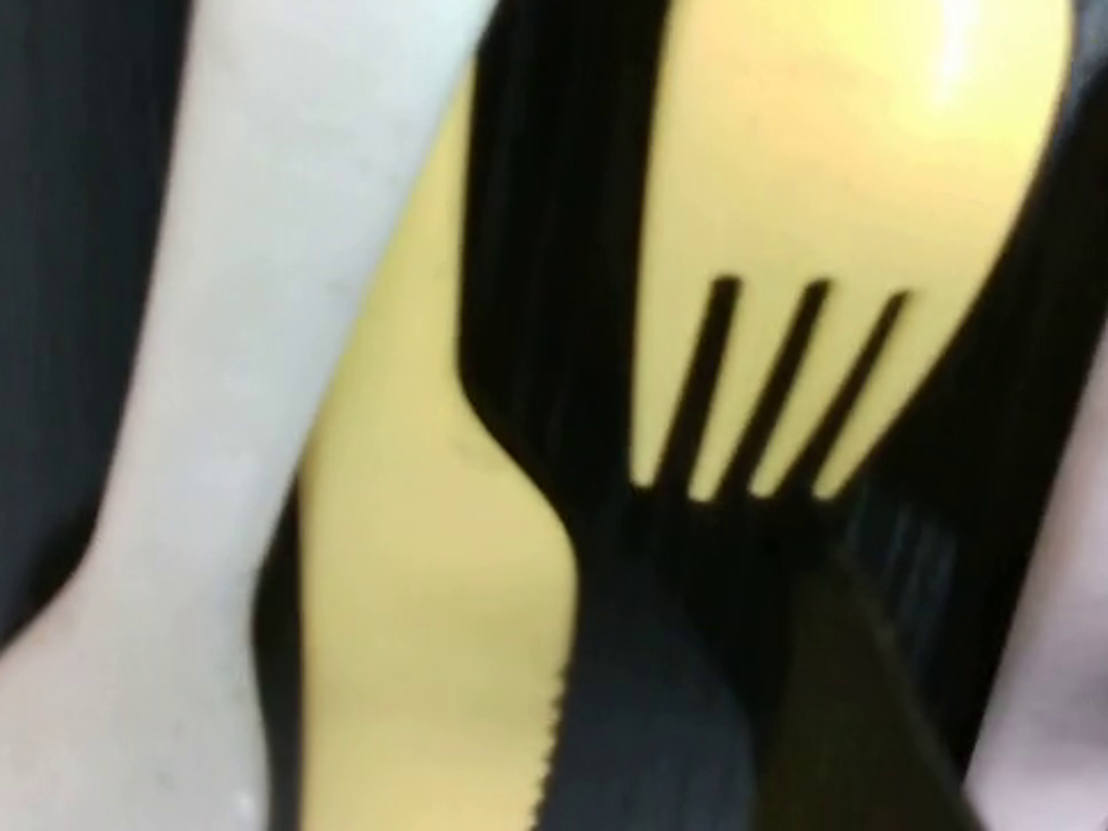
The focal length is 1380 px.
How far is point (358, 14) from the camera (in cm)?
7.4
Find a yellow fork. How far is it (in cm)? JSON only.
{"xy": [866, 53], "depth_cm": 8.3}
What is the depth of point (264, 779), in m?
0.107
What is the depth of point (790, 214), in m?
0.090
